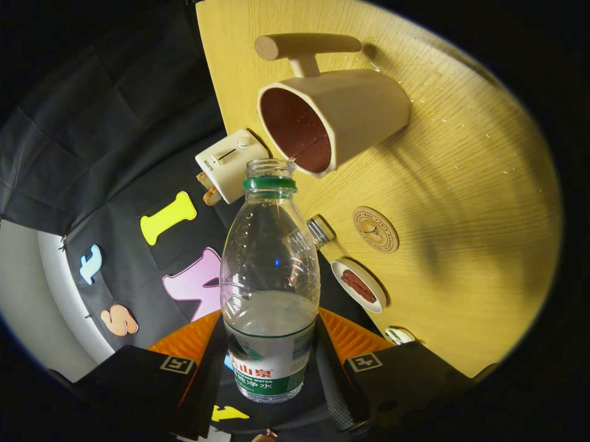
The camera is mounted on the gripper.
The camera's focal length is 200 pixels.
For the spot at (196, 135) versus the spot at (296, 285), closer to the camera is the spot at (296, 285).
